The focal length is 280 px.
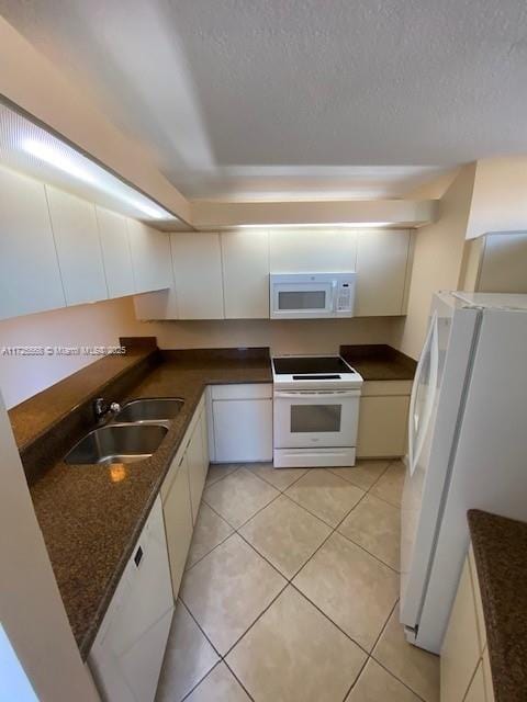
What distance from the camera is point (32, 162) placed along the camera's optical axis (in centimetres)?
80

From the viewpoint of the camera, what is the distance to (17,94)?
0.53 metres

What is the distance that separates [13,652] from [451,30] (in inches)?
61.1

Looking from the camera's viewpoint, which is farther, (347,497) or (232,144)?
(347,497)

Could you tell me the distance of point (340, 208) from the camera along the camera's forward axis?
1.94 m

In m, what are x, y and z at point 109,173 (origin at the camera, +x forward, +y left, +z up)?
(0.92, 0.51, 0.59)

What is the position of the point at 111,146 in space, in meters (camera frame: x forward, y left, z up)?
(0.87, 0.48, 0.64)

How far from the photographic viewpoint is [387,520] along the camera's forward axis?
1.92 meters

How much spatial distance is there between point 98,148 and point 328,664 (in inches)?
84.3

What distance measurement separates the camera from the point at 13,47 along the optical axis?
20.7 inches

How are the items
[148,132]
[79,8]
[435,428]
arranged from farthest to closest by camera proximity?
[148,132] > [435,428] > [79,8]

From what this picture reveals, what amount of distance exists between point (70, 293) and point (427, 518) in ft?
5.41

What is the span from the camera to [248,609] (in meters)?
1.42

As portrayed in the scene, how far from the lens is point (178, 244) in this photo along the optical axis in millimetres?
2186

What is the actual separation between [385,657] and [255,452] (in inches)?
56.3

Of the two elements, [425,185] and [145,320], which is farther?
[145,320]

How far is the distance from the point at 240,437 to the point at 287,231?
174 cm

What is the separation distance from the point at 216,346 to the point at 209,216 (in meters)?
1.19

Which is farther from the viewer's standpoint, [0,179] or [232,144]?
[232,144]

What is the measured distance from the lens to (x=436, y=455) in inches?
41.0

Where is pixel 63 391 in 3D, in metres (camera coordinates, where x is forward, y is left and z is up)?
(1.69, 1.22, -0.24)

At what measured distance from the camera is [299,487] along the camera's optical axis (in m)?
2.22

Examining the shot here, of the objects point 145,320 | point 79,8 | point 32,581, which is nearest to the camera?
point 32,581
